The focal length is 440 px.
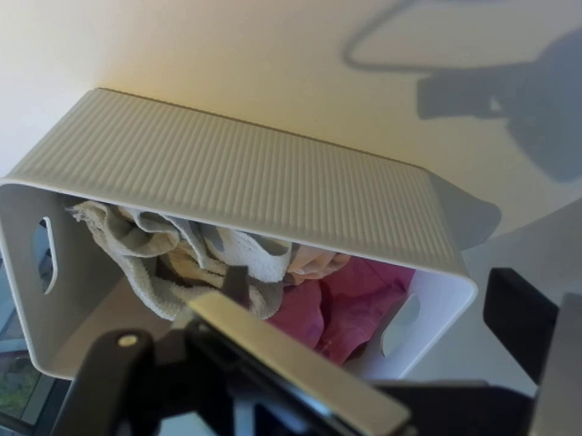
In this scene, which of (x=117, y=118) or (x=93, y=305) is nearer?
(x=117, y=118)

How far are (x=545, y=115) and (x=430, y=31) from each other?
0.468 ft

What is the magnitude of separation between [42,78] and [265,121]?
21.0cm

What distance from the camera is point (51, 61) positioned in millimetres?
400

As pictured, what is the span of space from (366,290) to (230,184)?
0.226 metres

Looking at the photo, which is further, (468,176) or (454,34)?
(468,176)

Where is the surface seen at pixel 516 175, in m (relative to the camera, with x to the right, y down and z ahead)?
(0.234, -0.044, 0.467)

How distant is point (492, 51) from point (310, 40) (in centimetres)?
15.3

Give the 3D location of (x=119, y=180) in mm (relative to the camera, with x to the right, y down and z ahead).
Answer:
(-126, -27, 325)

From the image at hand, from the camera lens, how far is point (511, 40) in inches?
14.62

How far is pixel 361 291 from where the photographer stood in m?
0.501

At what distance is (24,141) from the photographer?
46.2cm

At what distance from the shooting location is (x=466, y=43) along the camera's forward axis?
374mm

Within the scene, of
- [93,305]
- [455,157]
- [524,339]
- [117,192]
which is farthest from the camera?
[93,305]

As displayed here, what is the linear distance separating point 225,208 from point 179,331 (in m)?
0.221

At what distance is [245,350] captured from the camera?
0.309 ft

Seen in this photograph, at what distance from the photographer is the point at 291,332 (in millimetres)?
497

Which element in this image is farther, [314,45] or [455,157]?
[455,157]

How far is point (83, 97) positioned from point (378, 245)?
292 mm

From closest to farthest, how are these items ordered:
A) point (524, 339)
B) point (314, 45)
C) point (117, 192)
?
point (524, 339) → point (117, 192) → point (314, 45)

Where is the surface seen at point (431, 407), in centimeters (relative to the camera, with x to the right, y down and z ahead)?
(2.7, 3.7, 8.7)

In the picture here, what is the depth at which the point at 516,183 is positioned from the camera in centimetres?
47.4

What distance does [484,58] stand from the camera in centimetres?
38.3
